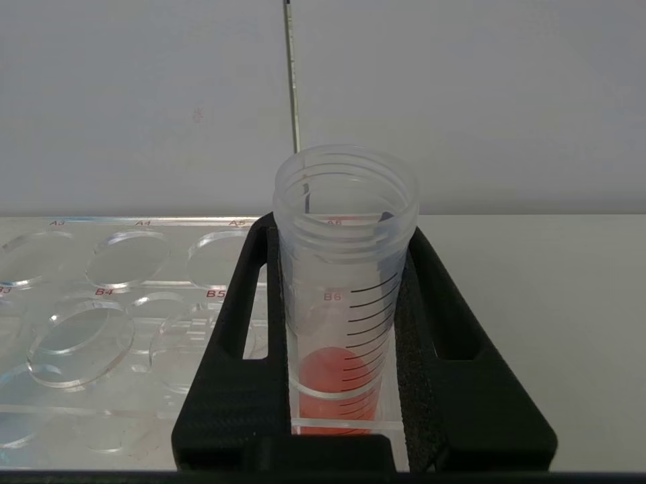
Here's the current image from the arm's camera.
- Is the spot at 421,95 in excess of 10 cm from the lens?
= Yes
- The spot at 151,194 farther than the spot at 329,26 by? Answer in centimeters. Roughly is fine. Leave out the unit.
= 7
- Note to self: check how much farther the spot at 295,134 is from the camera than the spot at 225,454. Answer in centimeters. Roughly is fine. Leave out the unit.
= 20
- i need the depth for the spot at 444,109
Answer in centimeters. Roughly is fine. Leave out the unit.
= 25
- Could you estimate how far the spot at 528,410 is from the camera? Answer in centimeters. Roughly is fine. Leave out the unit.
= 7
